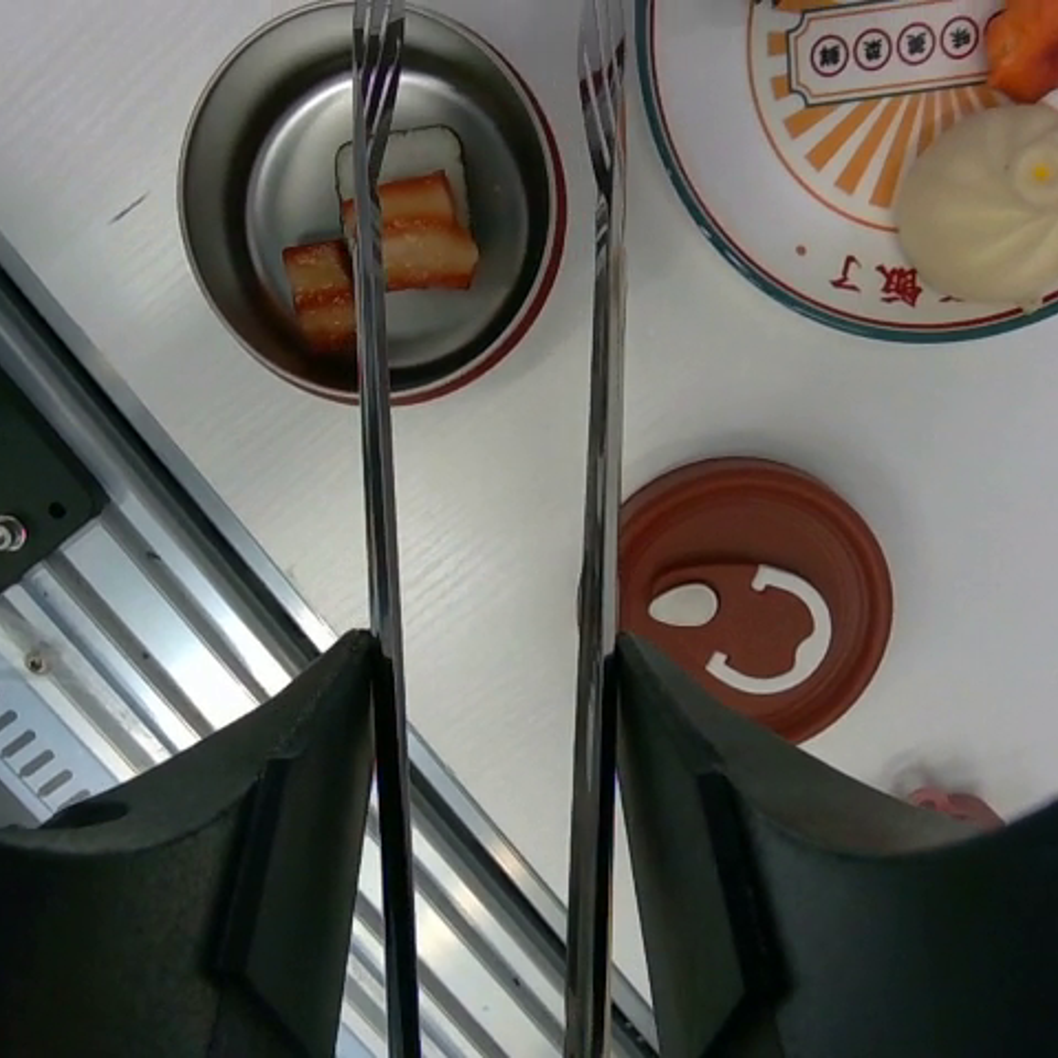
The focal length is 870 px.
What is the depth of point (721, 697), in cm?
32.6
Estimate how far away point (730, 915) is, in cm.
7.3
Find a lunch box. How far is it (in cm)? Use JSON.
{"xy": [285, 150], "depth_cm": 28.4}
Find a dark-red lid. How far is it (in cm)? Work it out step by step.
Location: (757, 598)
Edges: (634, 494), (877, 665)
Span in the image = √((877 − 634)² + (665 − 494)²) = 297 px
Actual span ≈ 11.2 cm
Distance = focal length × actual span ÷ span in the image = 870 × 11.2 ÷ 297 = 32.8 cm
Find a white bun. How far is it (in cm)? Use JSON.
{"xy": [999, 199], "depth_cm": 25.3}
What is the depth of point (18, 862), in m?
0.043
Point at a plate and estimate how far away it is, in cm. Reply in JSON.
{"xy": [759, 199], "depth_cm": 28.8}
